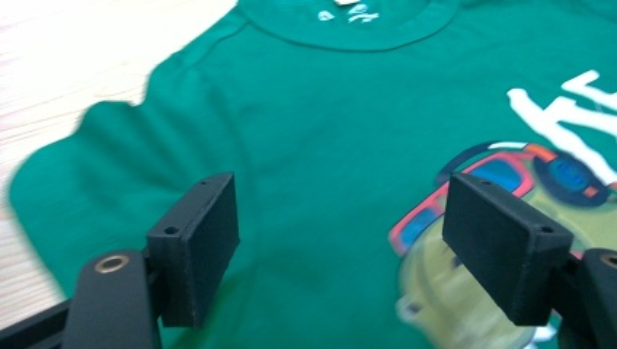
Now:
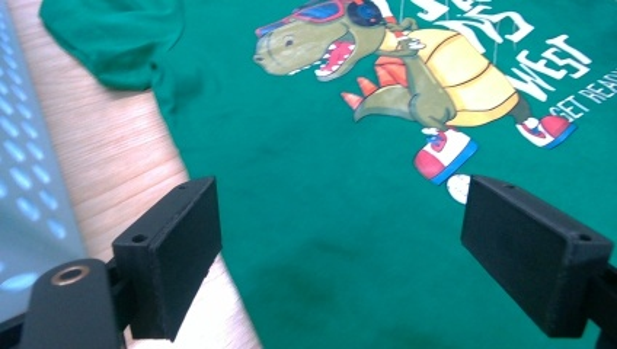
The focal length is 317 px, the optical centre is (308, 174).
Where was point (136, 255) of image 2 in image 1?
on the gripper
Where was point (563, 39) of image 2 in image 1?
out of view
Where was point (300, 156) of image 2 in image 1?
out of view
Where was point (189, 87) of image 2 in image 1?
hidden
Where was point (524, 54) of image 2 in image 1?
out of view
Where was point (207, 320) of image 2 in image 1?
out of view
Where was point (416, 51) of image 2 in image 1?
hidden
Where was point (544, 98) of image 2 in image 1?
out of view
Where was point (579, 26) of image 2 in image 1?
out of view
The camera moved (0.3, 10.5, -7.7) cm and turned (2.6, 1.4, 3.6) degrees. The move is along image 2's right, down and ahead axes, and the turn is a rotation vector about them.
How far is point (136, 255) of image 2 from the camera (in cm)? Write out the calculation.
Match in image 1: it moves with the camera, so can't triangulate
Estimated depth ≈ 6.1 cm
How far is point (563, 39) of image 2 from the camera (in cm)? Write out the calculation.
Match in image 1: out of view, so can't triangulate
Estimated depth ≈ 22.4 cm
